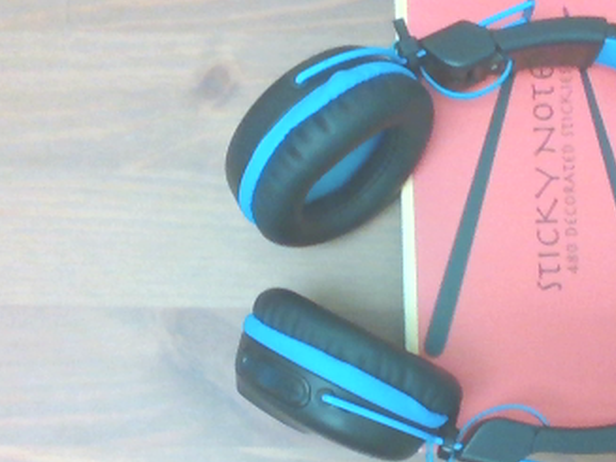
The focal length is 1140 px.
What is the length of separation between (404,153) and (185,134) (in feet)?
0.254

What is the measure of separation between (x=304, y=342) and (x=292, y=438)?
64 millimetres

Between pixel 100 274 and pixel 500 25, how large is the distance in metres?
0.152

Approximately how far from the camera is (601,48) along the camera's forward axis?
1.149ft

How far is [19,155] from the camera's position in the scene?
0.386 m

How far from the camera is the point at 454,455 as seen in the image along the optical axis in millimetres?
331

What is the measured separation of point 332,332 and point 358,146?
0.054 metres

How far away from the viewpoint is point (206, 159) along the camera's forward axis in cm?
38.1

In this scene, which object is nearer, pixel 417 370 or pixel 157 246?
pixel 417 370

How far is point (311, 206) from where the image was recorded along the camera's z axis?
0.350 m

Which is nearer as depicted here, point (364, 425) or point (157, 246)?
point (364, 425)

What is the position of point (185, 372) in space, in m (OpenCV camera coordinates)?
(-0.040, 0.046, 0.374)

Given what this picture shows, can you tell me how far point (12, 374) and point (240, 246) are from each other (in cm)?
8.4

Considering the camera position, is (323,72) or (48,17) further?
(48,17)

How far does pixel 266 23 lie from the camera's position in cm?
38.3

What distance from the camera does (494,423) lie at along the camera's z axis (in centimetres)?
33.1

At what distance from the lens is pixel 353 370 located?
0.313 m

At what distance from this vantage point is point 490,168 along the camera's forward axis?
1.195 feet

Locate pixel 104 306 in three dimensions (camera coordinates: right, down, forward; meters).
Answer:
(-0.066, 0.025, 0.378)

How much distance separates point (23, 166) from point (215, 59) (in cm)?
7.2

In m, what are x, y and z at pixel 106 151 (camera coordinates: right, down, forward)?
(-0.065, -0.026, 0.384)
